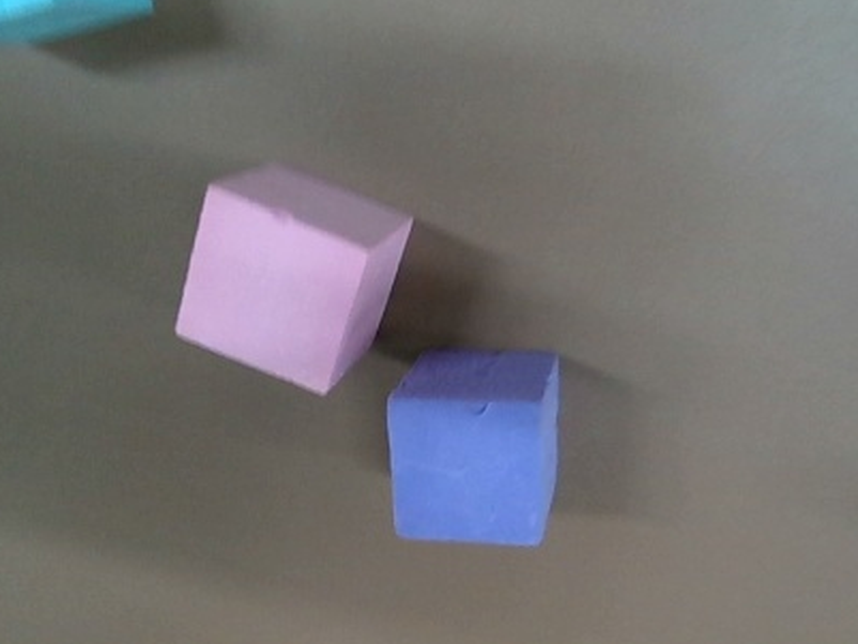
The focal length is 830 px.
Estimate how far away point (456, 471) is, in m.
0.310
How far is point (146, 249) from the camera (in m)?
0.361
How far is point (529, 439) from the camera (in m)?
0.301
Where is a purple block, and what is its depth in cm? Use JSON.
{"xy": [473, 446], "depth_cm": 30.5}
